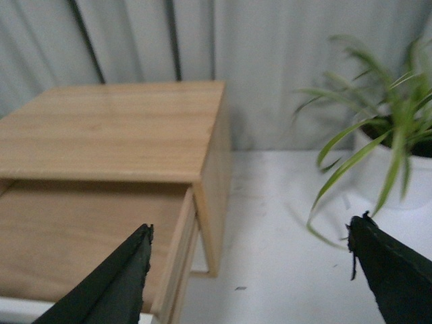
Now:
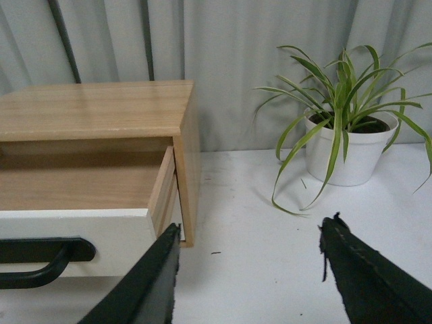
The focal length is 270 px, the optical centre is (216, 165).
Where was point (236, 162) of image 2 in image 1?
[271, 167]
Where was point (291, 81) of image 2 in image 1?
[341, 79]
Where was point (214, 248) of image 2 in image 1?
[239, 282]
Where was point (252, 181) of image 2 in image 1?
[287, 195]
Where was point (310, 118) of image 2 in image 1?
[363, 127]
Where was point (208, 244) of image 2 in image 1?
[234, 275]
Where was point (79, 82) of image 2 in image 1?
[102, 80]
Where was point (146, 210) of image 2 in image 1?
[150, 318]
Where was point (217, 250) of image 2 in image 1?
[242, 284]
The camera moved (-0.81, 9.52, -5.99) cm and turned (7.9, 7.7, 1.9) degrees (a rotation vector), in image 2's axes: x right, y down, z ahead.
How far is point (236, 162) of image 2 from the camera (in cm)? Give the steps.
In image 1: (271, 167)
Lens distortion: small
Without the rotation = (271, 167) rotated by (-7.9, -7.7, -1.9) degrees = (235, 203)
Shift in y = 203 - 162 = 41 px
Pixels from centre = 203 - 165 = 38 px
Depth = (focal length * move down - pixels from centre * move ahead) / shift = (270 * 9.52 - 38 * (-5.99)) / 41 = (2570.4 - (-227.62)) / 41 = 2798.02 / 41 = 68.2 cm
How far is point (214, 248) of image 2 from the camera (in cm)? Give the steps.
In image 1: (239, 282)
Lens distortion: small
Without the rotation = (239, 282) rotated by (-7.9, -7.7, -1.9) degrees = (208, 329)
Shift in y = 329 - 248 = 81 px
Pixels from centre = 329 - 165 = 164 px
Depth = (focal length * move down - pixels from centre * move ahead) / shift = (270 * 9.52 - 164 * (-5.99)) / 81 = (2570.4 - (-982.36)) / 81 = 3552.76 / 81 = 43.9 cm
